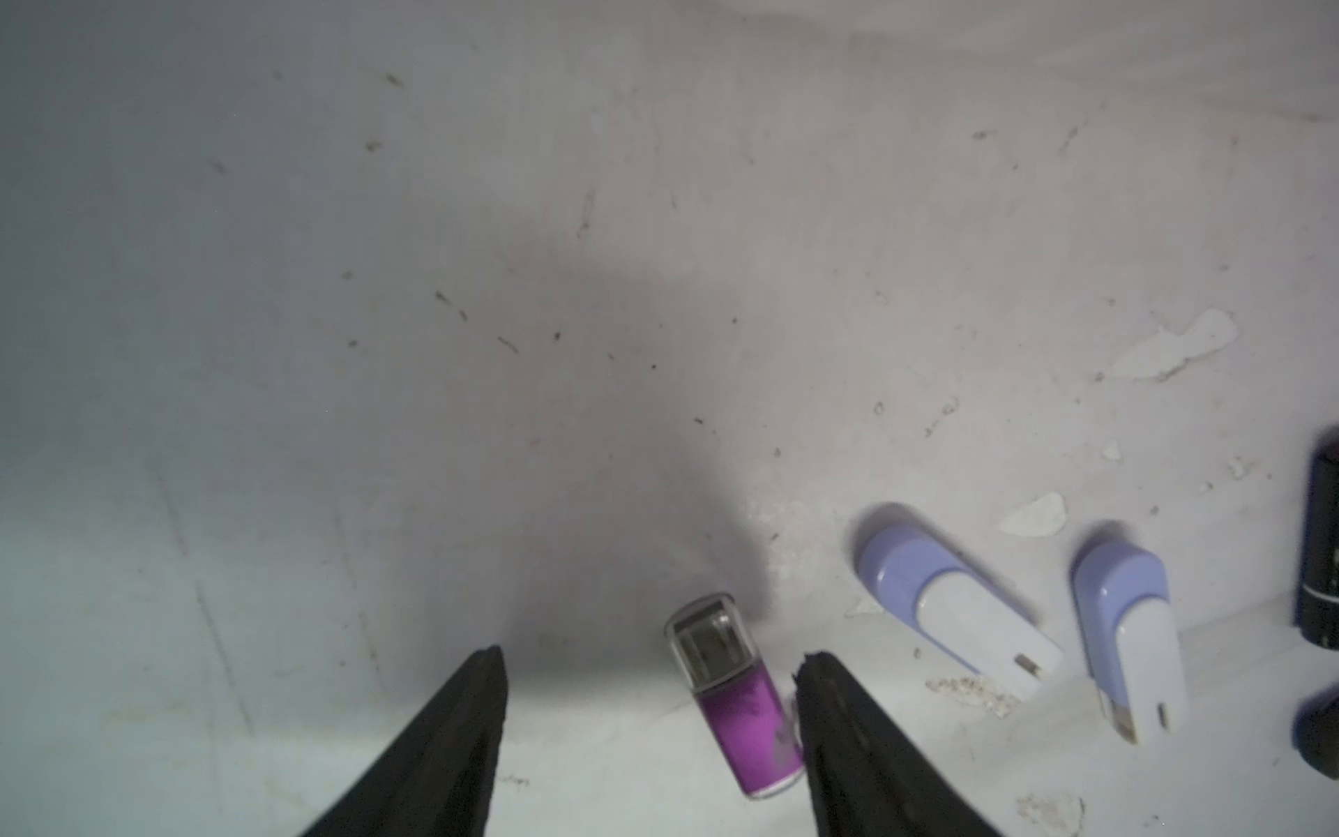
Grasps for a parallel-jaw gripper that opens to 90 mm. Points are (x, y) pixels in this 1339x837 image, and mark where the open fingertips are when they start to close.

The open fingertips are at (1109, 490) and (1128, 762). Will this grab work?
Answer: Yes

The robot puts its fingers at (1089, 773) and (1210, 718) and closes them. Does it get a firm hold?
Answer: No

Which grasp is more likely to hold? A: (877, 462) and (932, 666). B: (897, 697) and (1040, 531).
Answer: B

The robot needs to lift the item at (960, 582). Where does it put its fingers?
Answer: [[897, 671], [1009, 534]]

